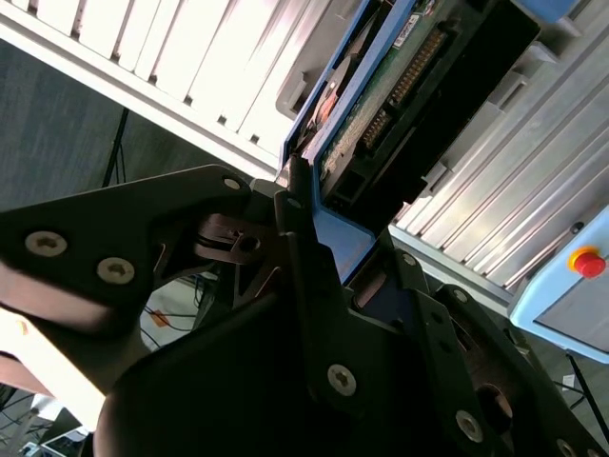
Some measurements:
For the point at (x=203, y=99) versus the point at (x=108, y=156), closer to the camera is the point at (x=203, y=99).
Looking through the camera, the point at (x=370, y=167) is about 0.125 meters away.
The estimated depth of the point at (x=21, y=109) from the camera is 1.210 meters.
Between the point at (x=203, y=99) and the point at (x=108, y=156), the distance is 1.064 meters.
